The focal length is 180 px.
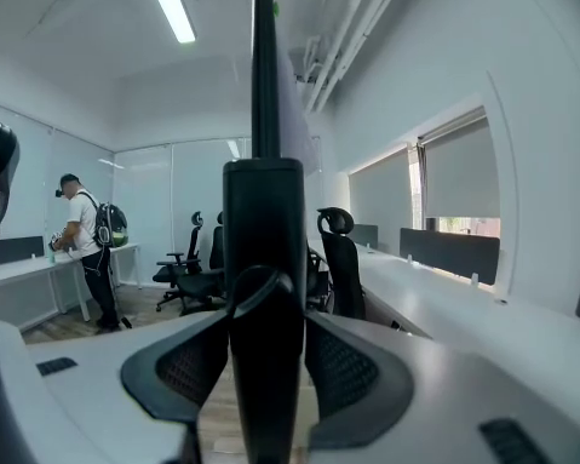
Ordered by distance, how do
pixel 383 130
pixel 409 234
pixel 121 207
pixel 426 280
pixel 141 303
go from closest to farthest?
pixel 426 280
pixel 409 234
pixel 383 130
pixel 141 303
pixel 121 207

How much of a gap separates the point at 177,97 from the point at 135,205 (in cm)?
183.5

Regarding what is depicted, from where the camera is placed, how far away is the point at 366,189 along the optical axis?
7.186 ft

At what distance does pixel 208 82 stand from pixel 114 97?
167.8cm

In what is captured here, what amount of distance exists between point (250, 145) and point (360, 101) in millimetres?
1548

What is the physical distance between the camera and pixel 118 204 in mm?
2133

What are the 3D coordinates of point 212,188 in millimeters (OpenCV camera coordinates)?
(-1090, -624, 2392)

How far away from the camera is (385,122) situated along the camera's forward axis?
1495 millimetres

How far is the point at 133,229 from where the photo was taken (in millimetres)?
2225

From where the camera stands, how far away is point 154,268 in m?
2.338

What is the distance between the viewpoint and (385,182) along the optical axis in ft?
5.999

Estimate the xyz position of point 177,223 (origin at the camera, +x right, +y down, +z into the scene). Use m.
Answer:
(-1.635, -0.119, 2.348)

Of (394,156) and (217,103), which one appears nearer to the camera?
(394,156)

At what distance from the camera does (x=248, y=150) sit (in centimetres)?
242.3

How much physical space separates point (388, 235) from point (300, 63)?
2632 millimetres

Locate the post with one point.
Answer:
[264,273]

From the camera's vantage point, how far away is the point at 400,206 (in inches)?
64.72

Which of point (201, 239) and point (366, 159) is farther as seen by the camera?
point (201, 239)
